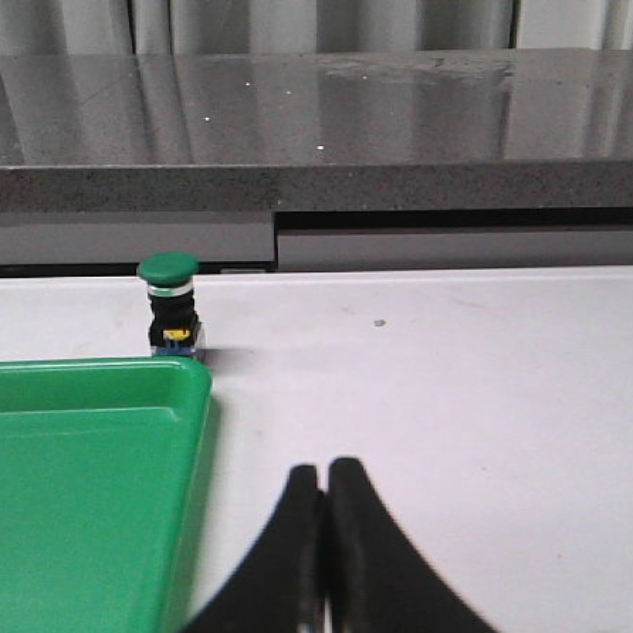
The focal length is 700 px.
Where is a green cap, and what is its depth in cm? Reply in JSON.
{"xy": [169, 268], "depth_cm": 43.1}
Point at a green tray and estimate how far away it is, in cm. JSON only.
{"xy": [30, 481], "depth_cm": 37.3}
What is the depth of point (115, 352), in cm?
49.0
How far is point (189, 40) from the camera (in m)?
1.045
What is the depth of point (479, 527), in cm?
34.3
